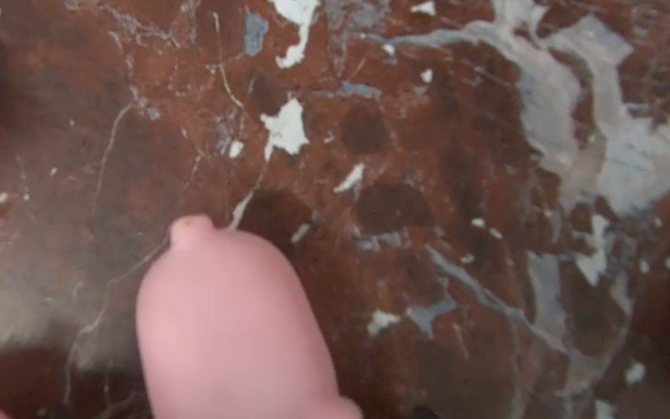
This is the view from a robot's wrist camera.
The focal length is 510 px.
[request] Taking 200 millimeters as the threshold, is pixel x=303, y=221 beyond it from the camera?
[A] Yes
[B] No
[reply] [B]
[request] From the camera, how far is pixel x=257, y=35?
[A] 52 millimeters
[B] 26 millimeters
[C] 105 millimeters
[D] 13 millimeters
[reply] [C]
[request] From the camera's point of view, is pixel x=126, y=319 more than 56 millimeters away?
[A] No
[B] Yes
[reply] [B]
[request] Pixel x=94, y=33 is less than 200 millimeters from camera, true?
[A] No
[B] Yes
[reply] [B]
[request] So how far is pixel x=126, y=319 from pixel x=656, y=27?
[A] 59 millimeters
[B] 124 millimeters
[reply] [B]
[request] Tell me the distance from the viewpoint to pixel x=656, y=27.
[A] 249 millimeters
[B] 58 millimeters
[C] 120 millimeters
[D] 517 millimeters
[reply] [C]
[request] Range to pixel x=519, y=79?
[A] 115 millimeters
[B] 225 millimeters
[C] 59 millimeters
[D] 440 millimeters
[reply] [A]
